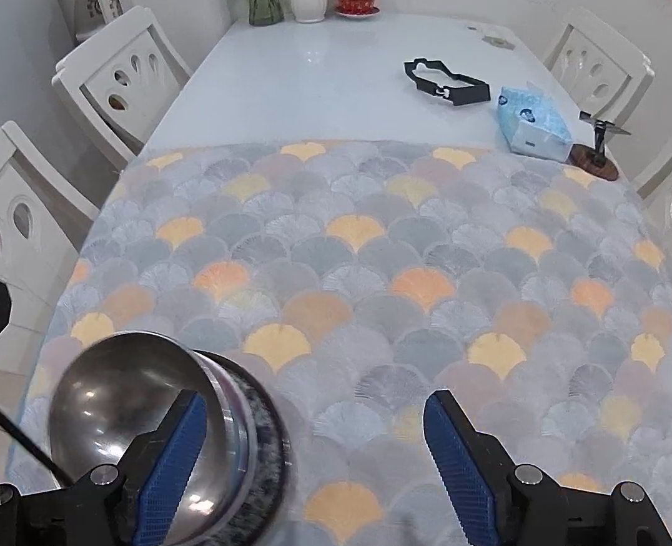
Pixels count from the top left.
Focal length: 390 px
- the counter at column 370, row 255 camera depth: 37.5 cm
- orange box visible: no
